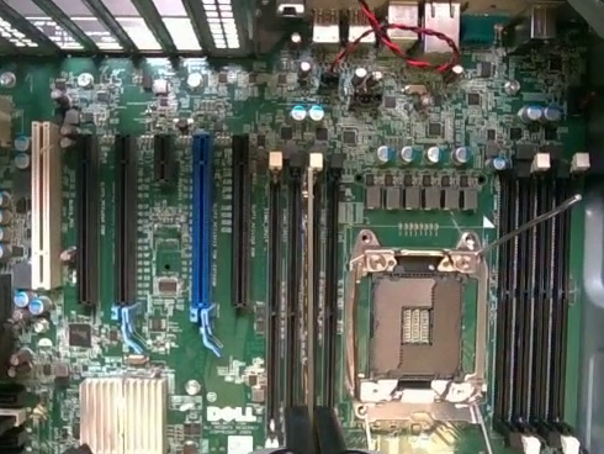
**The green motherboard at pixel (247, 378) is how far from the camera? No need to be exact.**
~26 centimetres.

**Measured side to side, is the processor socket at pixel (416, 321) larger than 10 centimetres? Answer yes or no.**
No.

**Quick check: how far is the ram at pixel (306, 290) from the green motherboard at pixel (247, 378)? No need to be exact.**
~6 centimetres.

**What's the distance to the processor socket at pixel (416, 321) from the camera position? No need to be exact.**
~26 centimetres.

